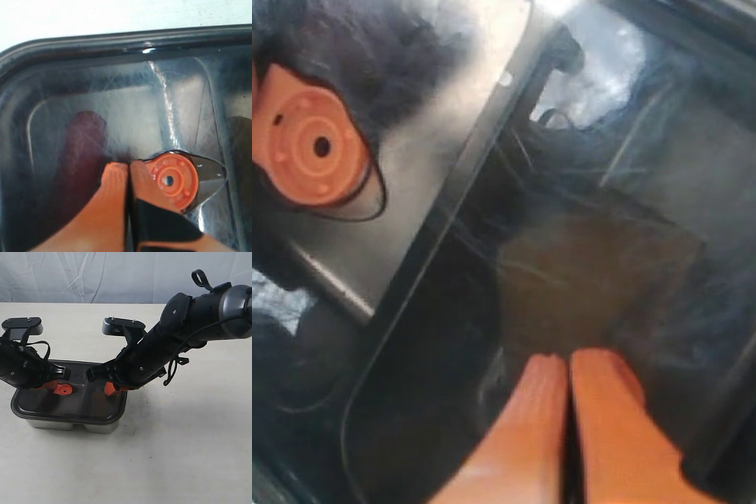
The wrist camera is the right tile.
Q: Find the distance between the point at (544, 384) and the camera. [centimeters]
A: 10.2 cm
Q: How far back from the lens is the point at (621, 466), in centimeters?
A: 8.0 cm
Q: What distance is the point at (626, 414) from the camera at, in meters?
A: 0.092 m
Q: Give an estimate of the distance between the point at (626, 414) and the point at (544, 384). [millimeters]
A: 15 mm
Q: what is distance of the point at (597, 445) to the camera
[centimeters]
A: 8.6 cm
